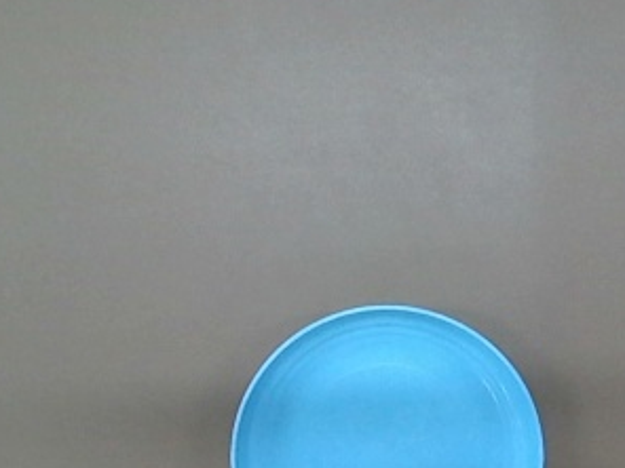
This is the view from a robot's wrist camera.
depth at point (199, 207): 54 centimeters.
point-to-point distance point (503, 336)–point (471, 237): 7 centimeters.
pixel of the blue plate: (387, 456)
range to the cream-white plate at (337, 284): Not in view.
